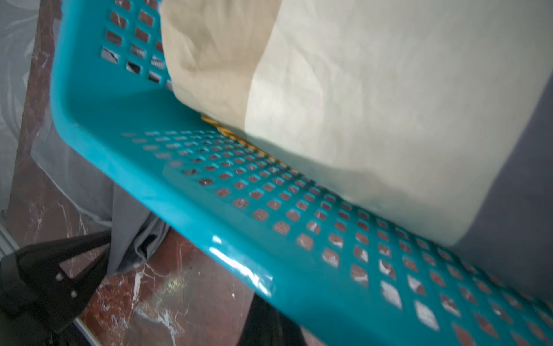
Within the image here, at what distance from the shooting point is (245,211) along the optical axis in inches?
3.03

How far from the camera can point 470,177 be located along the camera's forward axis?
74 mm

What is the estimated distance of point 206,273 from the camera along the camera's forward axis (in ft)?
0.67

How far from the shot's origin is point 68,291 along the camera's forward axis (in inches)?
7.10

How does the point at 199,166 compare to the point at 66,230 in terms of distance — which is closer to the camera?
the point at 199,166

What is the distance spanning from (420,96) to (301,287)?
0.08m

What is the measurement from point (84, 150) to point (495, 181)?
0.18 metres

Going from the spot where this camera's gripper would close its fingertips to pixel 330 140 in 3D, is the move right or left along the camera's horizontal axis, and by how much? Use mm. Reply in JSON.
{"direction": "right", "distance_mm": 27}

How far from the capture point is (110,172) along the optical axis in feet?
0.30

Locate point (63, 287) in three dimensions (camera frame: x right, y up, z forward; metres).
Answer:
(-0.192, -0.097, 0.178)

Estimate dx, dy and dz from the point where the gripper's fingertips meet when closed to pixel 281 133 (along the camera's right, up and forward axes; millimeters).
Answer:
(5, 70, 5)

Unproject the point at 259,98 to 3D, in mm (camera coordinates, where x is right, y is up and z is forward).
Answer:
(-6, 36, 100)

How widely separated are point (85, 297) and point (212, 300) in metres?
0.12

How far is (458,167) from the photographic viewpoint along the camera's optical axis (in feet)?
0.25

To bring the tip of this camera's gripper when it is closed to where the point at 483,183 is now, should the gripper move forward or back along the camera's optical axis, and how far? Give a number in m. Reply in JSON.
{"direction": "back", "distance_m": 0.022}

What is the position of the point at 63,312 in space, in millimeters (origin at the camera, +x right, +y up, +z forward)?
(-188, -117, 174)

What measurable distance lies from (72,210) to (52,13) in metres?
0.32

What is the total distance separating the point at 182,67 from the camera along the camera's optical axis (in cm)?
10.7

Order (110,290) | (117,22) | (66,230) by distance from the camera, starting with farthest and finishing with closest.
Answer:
1. (66,230)
2. (110,290)
3. (117,22)

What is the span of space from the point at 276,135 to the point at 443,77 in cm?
7.1

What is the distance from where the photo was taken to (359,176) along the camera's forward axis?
9.0cm

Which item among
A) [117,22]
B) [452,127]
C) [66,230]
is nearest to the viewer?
[452,127]

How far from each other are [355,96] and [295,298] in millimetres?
77

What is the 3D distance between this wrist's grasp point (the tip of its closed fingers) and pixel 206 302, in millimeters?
148

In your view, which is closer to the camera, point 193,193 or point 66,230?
point 193,193

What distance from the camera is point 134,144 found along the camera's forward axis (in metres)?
0.10

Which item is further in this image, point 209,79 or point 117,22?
point 117,22
